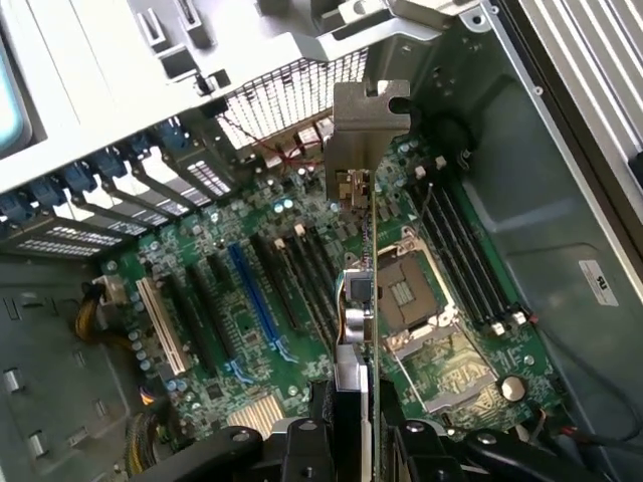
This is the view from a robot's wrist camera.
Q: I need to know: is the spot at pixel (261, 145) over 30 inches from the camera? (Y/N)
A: N
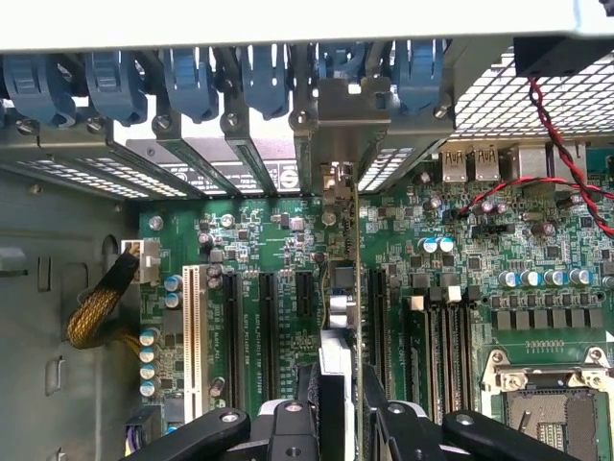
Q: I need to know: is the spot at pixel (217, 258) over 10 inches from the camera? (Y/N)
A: N
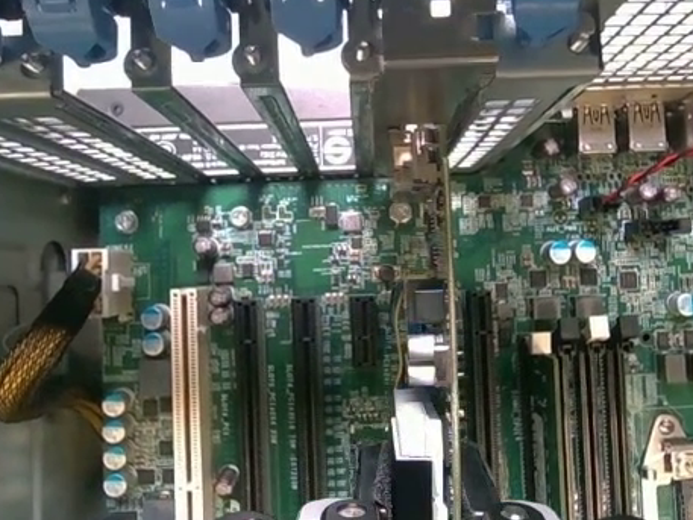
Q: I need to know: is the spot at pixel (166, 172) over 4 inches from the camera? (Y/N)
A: Y
